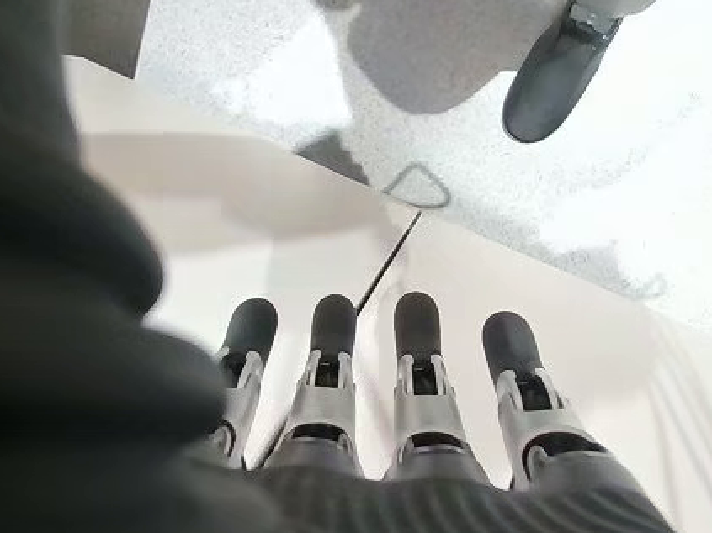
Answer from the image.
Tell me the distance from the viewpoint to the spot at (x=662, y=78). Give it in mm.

About 535 millimetres.

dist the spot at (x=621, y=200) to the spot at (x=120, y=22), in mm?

Somewhere around 578 millimetres.

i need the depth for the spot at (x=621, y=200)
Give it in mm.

About 555 millimetres.

